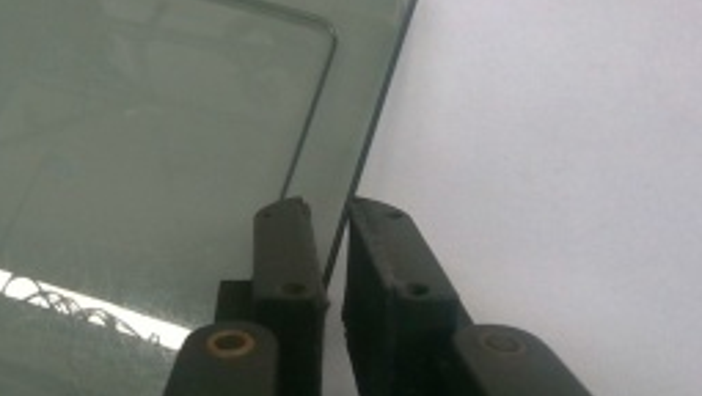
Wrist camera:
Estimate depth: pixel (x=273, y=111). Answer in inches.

5.2 in.

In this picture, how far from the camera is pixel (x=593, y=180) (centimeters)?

13.1 cm.

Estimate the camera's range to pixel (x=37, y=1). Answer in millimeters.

133 mm.

